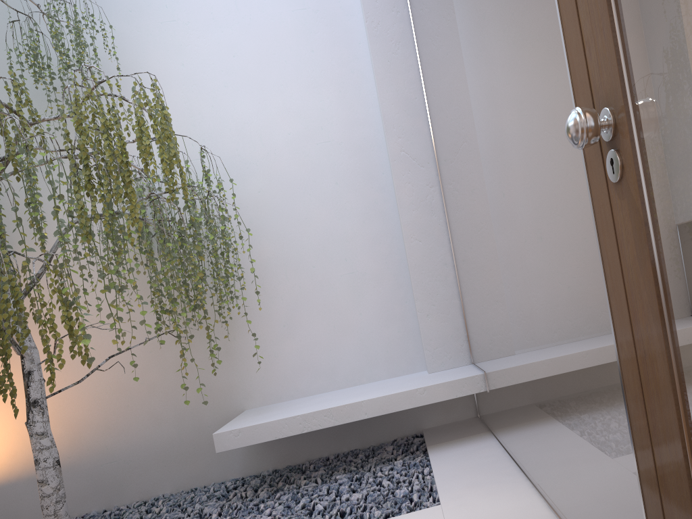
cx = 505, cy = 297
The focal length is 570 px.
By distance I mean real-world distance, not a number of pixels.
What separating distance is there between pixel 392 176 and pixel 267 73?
1.06 metres

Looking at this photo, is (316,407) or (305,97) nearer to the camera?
(316,407)

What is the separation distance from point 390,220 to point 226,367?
139cm

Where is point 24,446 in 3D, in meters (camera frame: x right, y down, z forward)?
(-2.85, 0.88, 3.38)

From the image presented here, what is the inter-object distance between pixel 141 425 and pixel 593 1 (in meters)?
3.69

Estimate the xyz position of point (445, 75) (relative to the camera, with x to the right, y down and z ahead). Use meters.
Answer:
(-0.32, -1.08, 2.75)

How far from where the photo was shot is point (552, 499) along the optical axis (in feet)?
6.81

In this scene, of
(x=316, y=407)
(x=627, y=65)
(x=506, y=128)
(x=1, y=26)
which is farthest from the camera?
(x=1, y=26)

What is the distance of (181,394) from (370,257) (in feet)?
4.70

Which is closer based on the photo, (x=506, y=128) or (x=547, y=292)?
(x=547, y=292)

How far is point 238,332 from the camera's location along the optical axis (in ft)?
11.9

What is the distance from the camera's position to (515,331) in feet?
7.20

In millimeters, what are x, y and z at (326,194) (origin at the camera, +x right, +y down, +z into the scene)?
(-1194, -680, 3730)

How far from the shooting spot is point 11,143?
2.30 meters

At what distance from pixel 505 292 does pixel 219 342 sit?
2.27 metres

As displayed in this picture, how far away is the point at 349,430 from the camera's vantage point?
3743mm

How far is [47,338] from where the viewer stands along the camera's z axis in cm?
219

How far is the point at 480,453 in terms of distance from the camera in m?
3.01

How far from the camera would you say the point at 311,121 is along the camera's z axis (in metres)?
3.72

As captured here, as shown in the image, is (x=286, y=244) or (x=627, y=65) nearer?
(x=627, y=65)

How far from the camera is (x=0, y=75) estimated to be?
11.1 feet

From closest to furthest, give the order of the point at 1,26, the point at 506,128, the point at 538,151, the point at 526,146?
the point at 538,151 → the point at 526,146 → the point at 506,128 → the point at 1,26

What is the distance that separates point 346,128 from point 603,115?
10.2 ft
